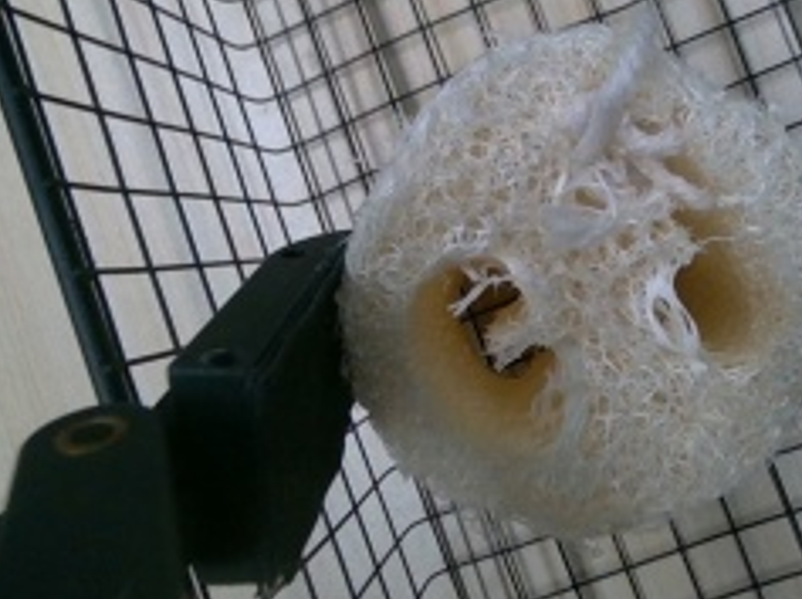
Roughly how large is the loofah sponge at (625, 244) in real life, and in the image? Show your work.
Actual span: about 5.5 cm
Endpoints: (437, 486), (739, 100)
Span in pixels = sqrt((739 - 437)^2 + (486 - 100)^2) = 490 px
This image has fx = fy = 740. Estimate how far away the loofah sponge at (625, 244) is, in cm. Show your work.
Depth = focal length * actual span / span in pixels = 740 * 5.5 / 490 = 8.3 cm
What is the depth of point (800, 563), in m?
0.16
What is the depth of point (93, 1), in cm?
18.5
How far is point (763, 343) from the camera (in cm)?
8.2
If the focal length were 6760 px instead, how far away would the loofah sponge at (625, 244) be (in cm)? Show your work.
Depth = focal length * actual span / span in pixels = 6760 * 5.5 / 490 = 75.9 cm
